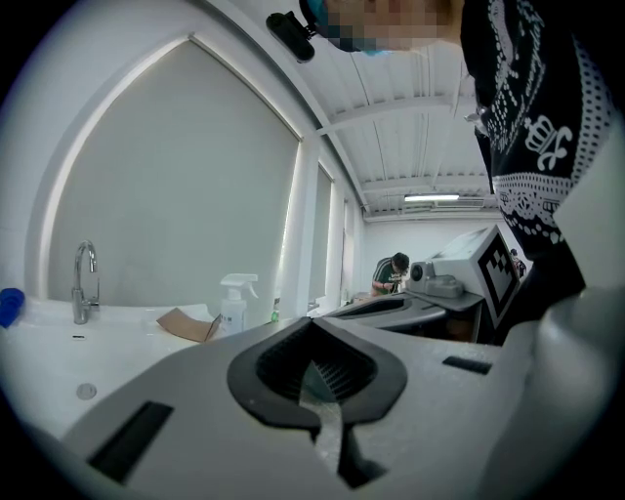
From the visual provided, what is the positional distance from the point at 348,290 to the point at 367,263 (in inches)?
45.03

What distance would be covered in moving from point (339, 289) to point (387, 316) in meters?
2.291

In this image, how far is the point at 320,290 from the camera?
2132mm

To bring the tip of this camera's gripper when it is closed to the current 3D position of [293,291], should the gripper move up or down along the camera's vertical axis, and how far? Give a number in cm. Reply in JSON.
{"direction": "down", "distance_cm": 34.9}

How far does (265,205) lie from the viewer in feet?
3.943

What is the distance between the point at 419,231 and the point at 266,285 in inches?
147.72

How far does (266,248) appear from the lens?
4.014ft

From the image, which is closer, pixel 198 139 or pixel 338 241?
pixel 198 139

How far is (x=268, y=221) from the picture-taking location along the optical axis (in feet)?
4.061

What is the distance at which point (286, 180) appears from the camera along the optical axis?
144.4 cm

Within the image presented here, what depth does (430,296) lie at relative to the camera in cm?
10.8

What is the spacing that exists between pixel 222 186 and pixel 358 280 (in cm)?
326.8

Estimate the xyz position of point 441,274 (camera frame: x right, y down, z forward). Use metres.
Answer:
(0.128, 0.027, 0.115)

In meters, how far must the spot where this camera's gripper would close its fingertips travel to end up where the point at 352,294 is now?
3.061

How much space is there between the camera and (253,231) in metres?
1.097

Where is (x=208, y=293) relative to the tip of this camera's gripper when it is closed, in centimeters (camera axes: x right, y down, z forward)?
(-64.1, 22.7, 65.4)

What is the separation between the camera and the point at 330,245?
234.7 cm

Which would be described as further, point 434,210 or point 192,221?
point 434,210

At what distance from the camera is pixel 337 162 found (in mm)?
2272

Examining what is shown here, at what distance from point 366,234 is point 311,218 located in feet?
8.915

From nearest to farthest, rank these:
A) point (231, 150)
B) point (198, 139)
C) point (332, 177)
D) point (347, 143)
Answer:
1. point (198, 139)
2. point (231, 150)
3. point (347, 143)
4. point (332, 177)

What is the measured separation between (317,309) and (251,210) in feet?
5.495

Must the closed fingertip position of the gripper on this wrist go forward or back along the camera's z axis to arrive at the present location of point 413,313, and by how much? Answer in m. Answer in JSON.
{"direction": "back", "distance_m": 0.020}

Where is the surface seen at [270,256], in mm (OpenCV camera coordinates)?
(-371, 75, 1263)

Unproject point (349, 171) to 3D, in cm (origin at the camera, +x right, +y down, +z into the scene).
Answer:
(67.7, -139.8, 244.2)

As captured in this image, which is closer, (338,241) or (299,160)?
(299,160)

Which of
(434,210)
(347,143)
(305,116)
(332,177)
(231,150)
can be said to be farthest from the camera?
(434,210)
